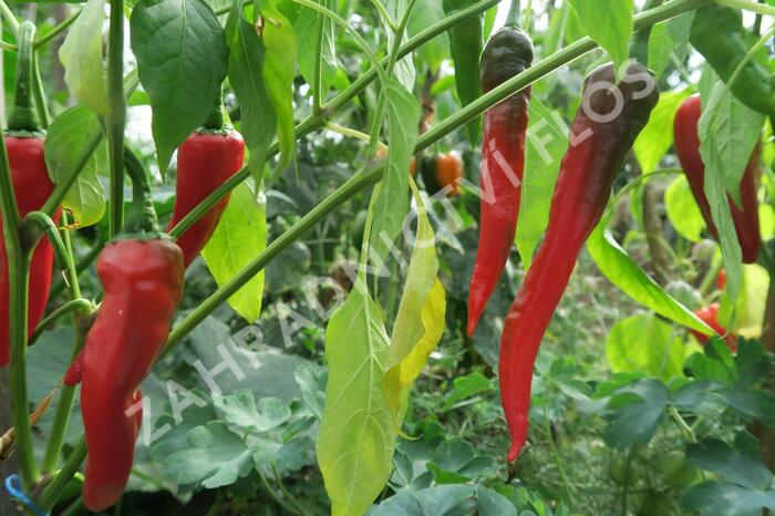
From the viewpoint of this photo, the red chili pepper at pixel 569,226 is 460 millimeters away.
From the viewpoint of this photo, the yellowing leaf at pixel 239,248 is 521 millimeters away.
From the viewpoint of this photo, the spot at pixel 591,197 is 460 millimeters away.
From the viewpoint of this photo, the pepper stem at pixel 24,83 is 465 millimeters away.
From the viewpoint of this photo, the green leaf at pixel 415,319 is 398 millimeters away.
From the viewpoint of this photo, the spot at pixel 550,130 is 512 millimeters away.
